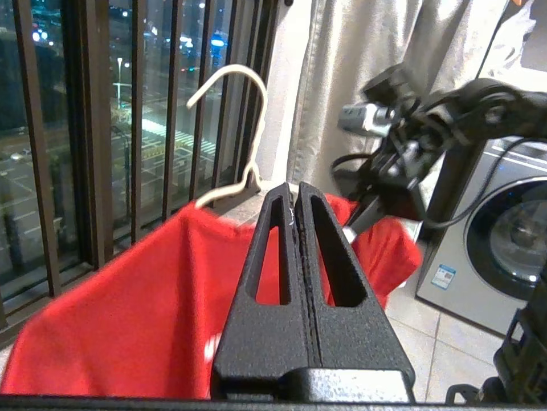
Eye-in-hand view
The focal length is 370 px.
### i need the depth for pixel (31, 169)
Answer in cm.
Roughly 75.7cm.

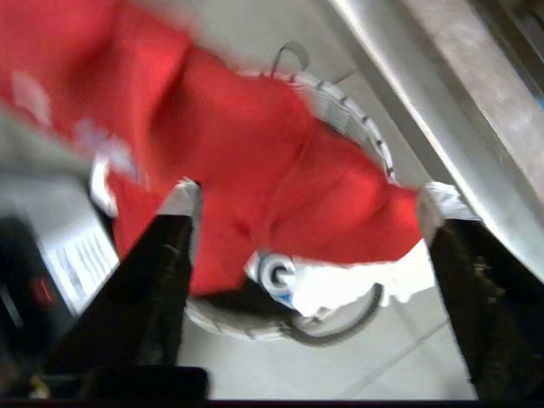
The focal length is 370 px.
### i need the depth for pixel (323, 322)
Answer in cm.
Roughly 45.8cm.

